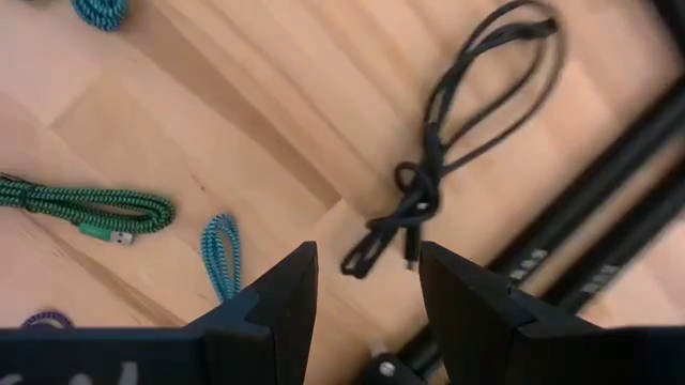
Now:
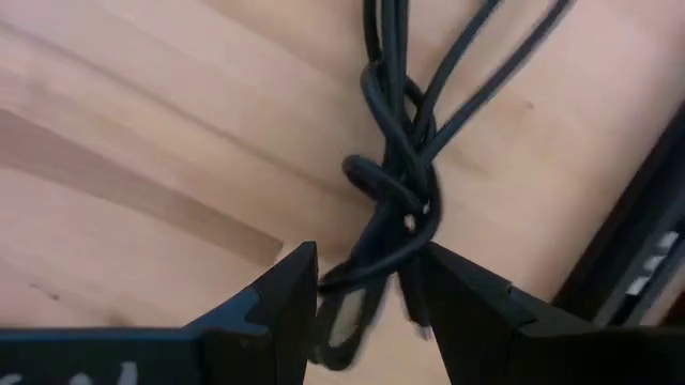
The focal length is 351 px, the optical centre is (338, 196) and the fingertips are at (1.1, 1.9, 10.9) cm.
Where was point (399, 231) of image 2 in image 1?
[417, 207]
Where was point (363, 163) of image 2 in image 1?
[404, 171]
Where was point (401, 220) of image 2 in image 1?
[417, 205]
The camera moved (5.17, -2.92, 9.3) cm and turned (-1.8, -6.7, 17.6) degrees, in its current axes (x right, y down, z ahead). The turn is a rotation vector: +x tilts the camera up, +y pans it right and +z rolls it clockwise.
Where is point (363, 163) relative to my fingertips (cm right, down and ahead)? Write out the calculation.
In image 1: (404, 171)
Lens distortion: small
Without the rotation = (404, 171) rotated by (1.8, 6.7, -17.6) degrees = (434, 133)
Parallax in x = 434 - 363 = 71 px
Pixels from centre = 434 - 338 = 96 px
Depth = (focal length * move right - pixels from centre * move ahead) / parallax = (351 * 5.17 - 96 * 9.3) / 71 = (1814.67 - 892.8) / 71 = 921.87 / 71 = 13.0 cm
Right of the camera = (x - centre x) * depth / focal length = (363 - 338) * 13.0 / 351 = 0.9 cm
Down from the camera = (y - centre y) * depth / focal length = (163 - 196) * 13.0 / 351 = -1.2 cm
Offset = (right, down, depth) - fingertips = (0.9, -1.2, 13.0) - (1.1, 1.9, 10.9) = (-0.2, -3.1, 2.1) cm
Between the fingers? no
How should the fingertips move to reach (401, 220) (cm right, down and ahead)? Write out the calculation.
In image 1: (417, 205)
Lens distortion: small
Without the rotation = (417, 205) rotated by (1.8, 6.7, -17.6) degrees = (458, 163)
Parallax in x = 458 - 401 = 57 px
Pixels from centre = 458 - 338 = 120 px
Depth = (focal length * move right - pixels from centre * move ahead) / parallax = (351 * 5.17 - 120 * 9.3) / 57 = (1814.67 - 1116) / 57 = 698.67 / 57 = 12.3 cm
Right of the camera = (x - centre x) * depth / focal length = (401 - 338) * 12.3 / 351 = 2.2 cm
Down from the camera = (y - centre y) * depth / focal length = (220 - 196) * 12.3 / 351 = 0.8 cm
Offset = (right, down, depth) - fingertips = (2.2, 0.8, 12.3) - (1.1, 1.9, 10.9) = (1.1, -1.1, 1.4) cm
Between the fingers? maybe
